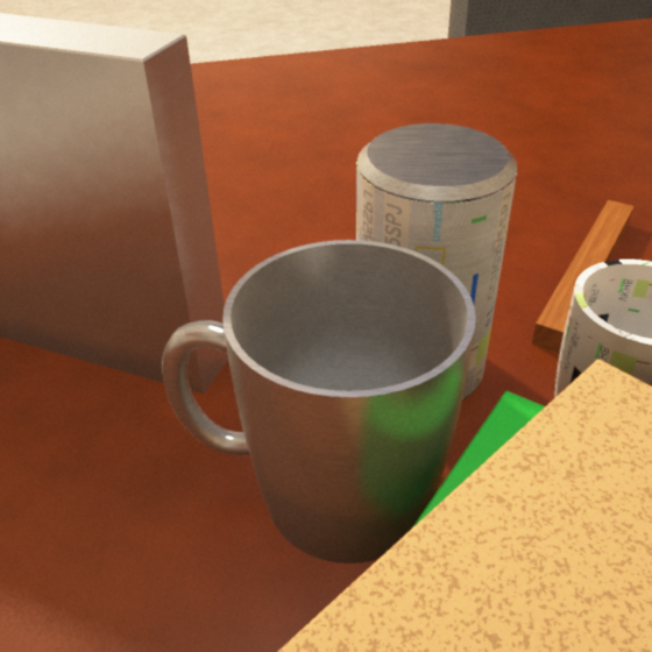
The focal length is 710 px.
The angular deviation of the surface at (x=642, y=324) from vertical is 2°.
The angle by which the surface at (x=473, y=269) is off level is 90°.
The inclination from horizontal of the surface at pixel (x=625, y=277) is 90°.
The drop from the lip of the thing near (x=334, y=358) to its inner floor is 10 cm.
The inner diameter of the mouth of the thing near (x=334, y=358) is 8 cm.
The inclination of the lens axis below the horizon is 39°.
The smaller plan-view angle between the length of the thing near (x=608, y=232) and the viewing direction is 32°.
